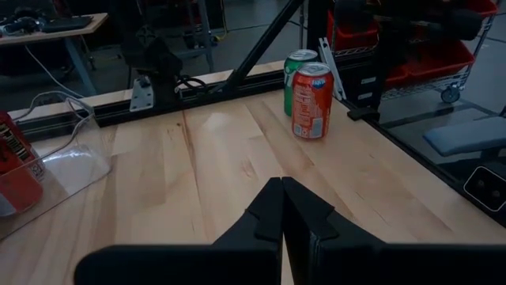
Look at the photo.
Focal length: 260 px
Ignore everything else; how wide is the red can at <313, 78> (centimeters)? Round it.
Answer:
Close to 6 cm.
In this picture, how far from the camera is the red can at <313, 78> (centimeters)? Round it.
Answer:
39 cm.
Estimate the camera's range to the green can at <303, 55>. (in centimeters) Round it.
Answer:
Around 45 cm.
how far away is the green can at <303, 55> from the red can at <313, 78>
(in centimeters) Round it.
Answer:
8 cm
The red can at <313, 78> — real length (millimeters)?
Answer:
I'd put the red can at <313, 78> at 127 mm.
